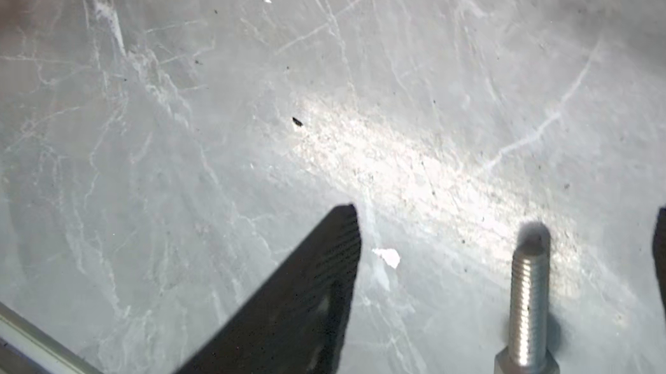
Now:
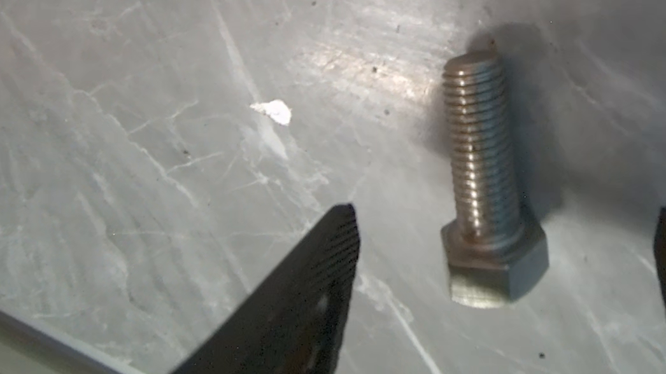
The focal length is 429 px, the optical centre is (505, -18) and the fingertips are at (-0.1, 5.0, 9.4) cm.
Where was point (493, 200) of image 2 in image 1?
[532, 343]
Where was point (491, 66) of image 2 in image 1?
[543, 260]
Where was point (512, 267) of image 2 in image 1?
out of view
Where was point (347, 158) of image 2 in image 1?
[431, 296]
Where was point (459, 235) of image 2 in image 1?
[508, 362]
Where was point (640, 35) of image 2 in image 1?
[623, 250]
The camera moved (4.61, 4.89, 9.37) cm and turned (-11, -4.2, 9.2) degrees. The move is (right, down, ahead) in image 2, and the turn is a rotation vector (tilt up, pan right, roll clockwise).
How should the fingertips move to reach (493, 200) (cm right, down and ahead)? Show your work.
In image 1: (532, 343)
Lens distortion: small
Without the rotation = (532, 343) rotated by (11, 4.2, -9.2) degrees = (603, 214)
Disparity in x = 603 - 493 = 110 px
Pixels from centre = 603 - 505 = 98 px
Depth = (focal length * move right - pixels from centre * move ahead) / disparity = (429 * 4.61 - 98 * 9.37) / 110 = (1977.69 - 918.26) / 110 = 1059.43 / 110 = 9.6 cm
Right of the camera ~ -0.3 cm
Down from the camera ~ 4.6 cm
From the fingertips = (right, down, depth) - fingertips = (-0.3, 4.6, 9.6) - (-0.1, 5.0, 9.4) = (-0.2, -0.4, 0.2) cm
Between the fingers? yes
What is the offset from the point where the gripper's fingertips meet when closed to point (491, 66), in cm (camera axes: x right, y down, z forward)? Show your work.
In image 1: (543, 260)
Lens distortion: small
Without the rotation = (543, 260) rotated by (11, 4.2, -9.2) degrees = (604, 147)
Disparity in x = 604 - 491 = 113 px
Pixels from centre = 604 - 505 = 99 px
Depth = (focal length * move right - pixels from centre * move ahead) / disparity = (429 * 4.61 - 99 * 9.37) / 113 = (1977.69 - 927.63) / 113 = 1050.06 / 113 = 9.3 cm
Right of the camera = (x - centre x) * depth / focal length = (491 - 505) * 9.3 / 429 = -0.3 cm
Down from the camera = (y - centre y) * depth / focal length = (66 - (-18)) * 9.3 / 429 = 1.8 cm
From the fingertips = (right, down, depth) - fingertips = (-0.3, 1.8, 9.3) - (-0.1, 5.0, 9.4) = (-0.2, -3.2, -0.1) cm
Between the fingers? no
